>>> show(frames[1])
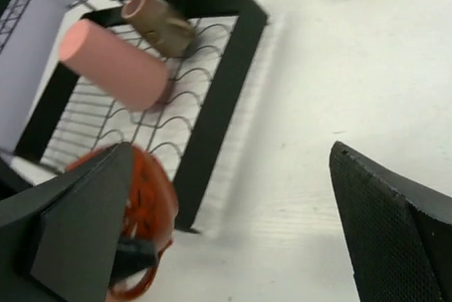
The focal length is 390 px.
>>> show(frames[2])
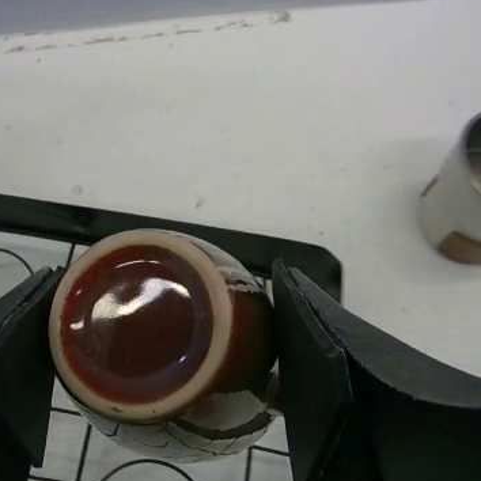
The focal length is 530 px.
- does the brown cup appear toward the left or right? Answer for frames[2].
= left
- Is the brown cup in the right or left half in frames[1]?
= left
